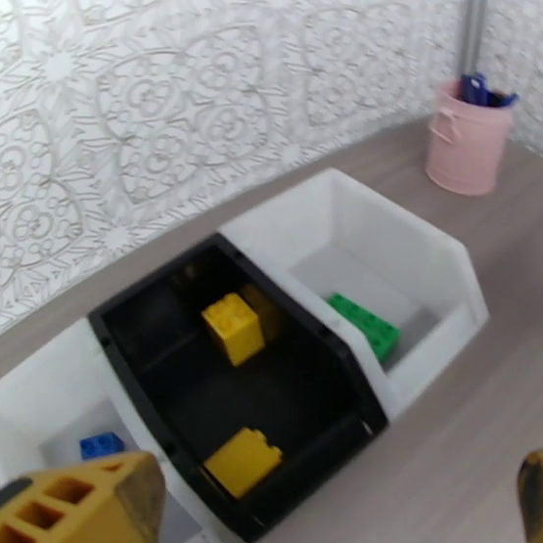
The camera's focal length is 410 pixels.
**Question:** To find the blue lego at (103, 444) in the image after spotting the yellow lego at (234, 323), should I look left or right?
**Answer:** left

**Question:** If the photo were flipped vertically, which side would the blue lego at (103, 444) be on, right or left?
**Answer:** left

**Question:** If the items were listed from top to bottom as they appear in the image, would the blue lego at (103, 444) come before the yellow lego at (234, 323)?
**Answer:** no

